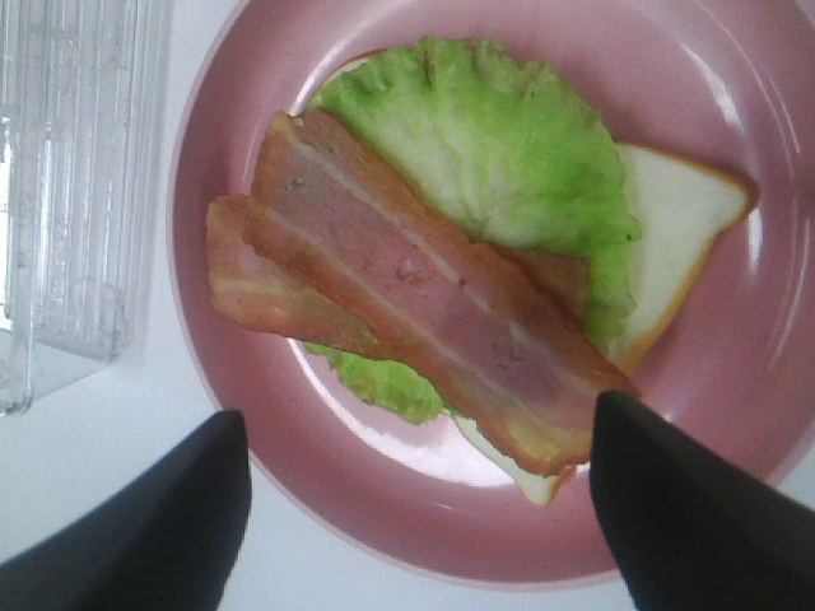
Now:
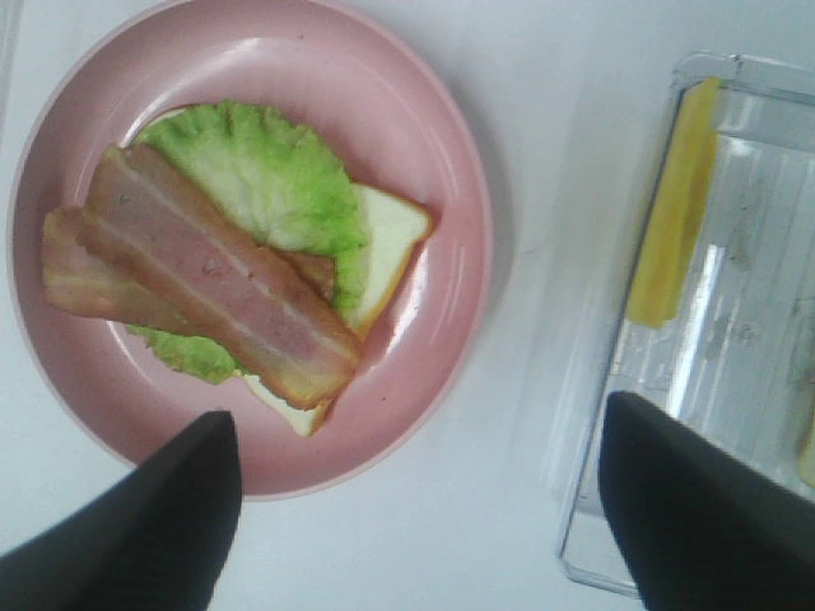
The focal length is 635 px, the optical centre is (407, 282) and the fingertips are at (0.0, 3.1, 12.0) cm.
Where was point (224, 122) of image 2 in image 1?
[422, 70]
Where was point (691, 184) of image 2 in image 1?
out of view
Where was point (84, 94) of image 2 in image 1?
[246, 49]
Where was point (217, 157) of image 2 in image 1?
[412, 119]
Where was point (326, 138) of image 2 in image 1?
[569, 78]
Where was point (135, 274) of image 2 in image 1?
[313, 279]
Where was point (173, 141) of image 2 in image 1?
[355, 103]
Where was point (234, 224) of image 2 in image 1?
[438, 212]
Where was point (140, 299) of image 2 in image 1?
[320, 311]
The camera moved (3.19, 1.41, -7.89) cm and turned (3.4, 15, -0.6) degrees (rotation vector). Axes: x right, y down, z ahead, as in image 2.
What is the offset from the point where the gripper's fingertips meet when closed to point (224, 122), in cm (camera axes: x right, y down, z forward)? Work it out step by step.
In image 1: (422, 70)
Lens distortion: small
With the camera's turn undone = (422, 70) rotated by (-3.4, -15, 0.6) degrees = (256, 105)
Disparity in x = 256 - 224 = 32 px
Pixels from centre = 256 - 407 = -151 px
Depth = (focal length * move right - pixels from centre * move ahead) / disparity = (635 * 3.19 - (-151) * (-7.89)) / 32 = (2025.65 - 1191.39) / 32 = 834.26 / 32 = 26.1 cm
Right of the camera = (x - centre x) * depth / focal length = (224 - 407) * 26.1 / 635 = -7.5 cm
Down from the camera = (y - centre y) * depth / focal length = (122 - 282) * 26.1 / 635 = -6.6 cm
Offset = (right, down, depth) - fingertips = (-7.5, -6.6, 26.1) - (0.0, 3.1, 12.0) = (-7.5, -9.7, 14.1) cm
Between the fingers? no
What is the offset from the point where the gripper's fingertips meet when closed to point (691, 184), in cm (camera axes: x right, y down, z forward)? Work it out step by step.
In image 1: out of view, so can't triangulate
Depth by eye ≈ 21.5 cm
Right of the camera = (x - centre x) * depth / focal length = (691 - 407) * 21.5 / 635 = 9.6 cm
Down from the camera = (y - centre y) * depth / focal length = (184 - 282) * 21.5 / 635 = -3.3 cm
Offset = (right, down, depth) - fingertips = (9.6, -3.3, 21.5) - (0.0, 3.1, 12.0) = (9.6, -6.4, 9.5) cm
Between the fingers? no
